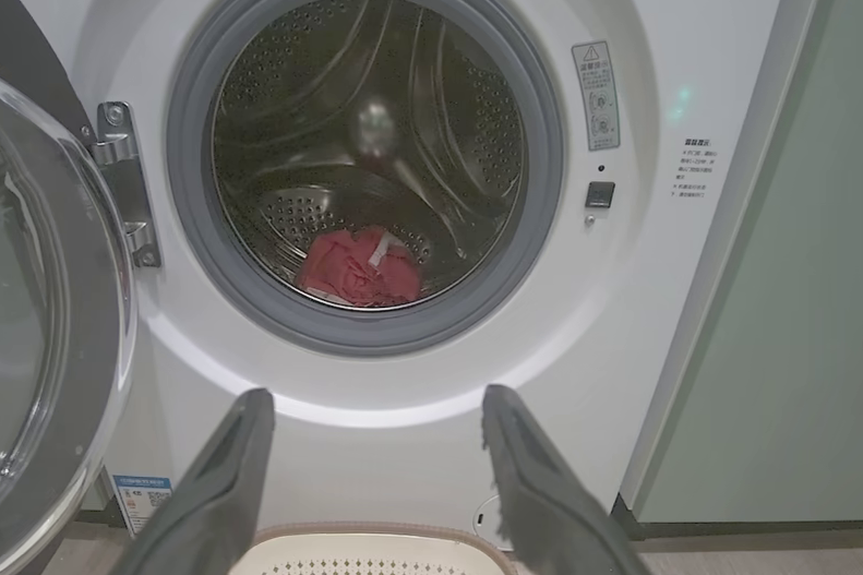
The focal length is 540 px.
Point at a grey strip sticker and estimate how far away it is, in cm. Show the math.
Pixel: (597, 96)
Endpoints: (589, 43), (608, 148)
Apparent span = √((608 - 589)² + (148 - 43)²) = 107 px
Real span ≈ 8.0 cm
Depth = focal length · real span / apparent span = 540 · 8.0 / 107 = 40.4 cm
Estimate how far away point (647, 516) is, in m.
0.661
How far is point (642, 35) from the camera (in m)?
0.381
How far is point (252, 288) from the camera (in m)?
0.514
